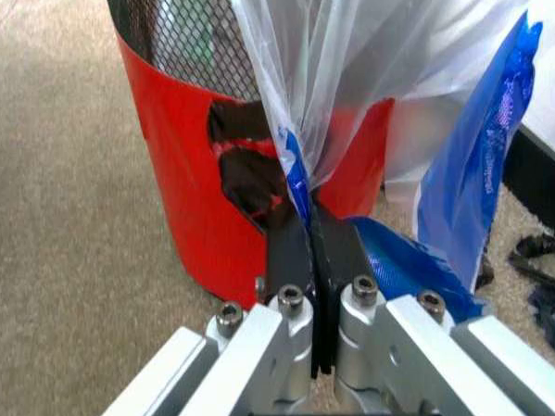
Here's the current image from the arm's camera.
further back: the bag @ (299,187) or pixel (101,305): Pixel (101,305).
